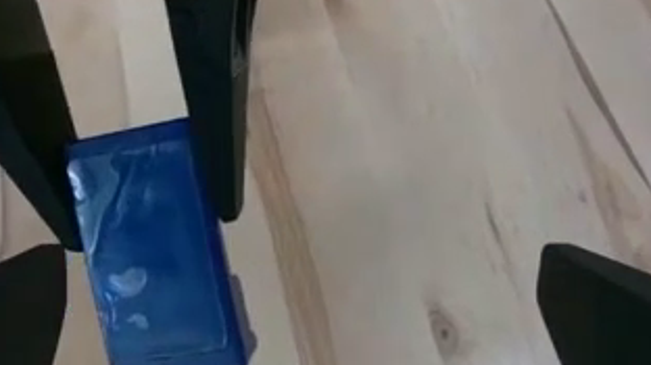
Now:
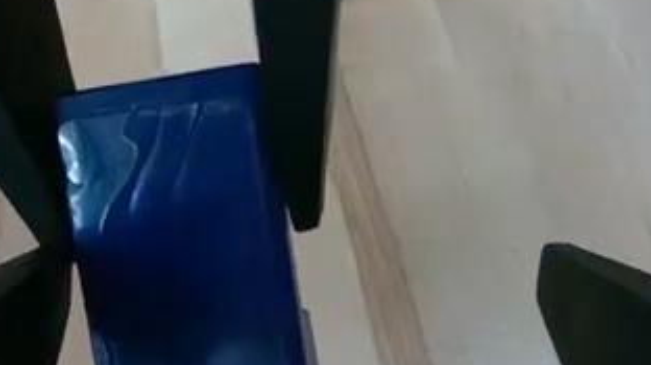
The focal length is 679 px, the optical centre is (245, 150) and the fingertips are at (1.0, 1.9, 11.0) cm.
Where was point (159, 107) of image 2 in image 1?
[132, 148]
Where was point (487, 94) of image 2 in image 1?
[372, 108]
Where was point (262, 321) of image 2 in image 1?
[205, 284]
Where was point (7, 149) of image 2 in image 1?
[35, 180]
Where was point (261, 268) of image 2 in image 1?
[202, 249]
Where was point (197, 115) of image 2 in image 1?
[156, 152]
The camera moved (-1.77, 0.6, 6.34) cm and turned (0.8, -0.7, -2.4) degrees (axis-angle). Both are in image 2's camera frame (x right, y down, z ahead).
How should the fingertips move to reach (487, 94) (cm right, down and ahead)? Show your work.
In image 1: (372, 108)
Lens distortion: small
Without the rotation = (372, 108) rotated by (-0.8, 0.7, 2.4) degrees = (382, 123)
Disparity in x = 382 - 487 = -105 px
Pixels from centre = 382 - 245 = 137 px
Depth = (focal length * move right - pixels from centre * move ahead) / disparity = (679 * (-1.77) - 137 * 6.34) / (-105) = (-1201.83 - 868.58) / (-105) = -2070.41 / (-105) = 19.7 cm
Right of the camera = (x - centre x) * depth / focal length = (487 - 245) * 19.7 / 679 = 7.0 cm
Down from the camera = (y - centre y) * depth / focal length = (94 - 150) * 19.7 / 679 = -1.6 cm
From the fingertips = (right, down, depth) - fingertips = (7.0, -1.6, 19.7) - (1.0, 1.9, 11.0) = (6.0, -3.5, 8.7) cm
Would the fingertips close on that exact spot? no
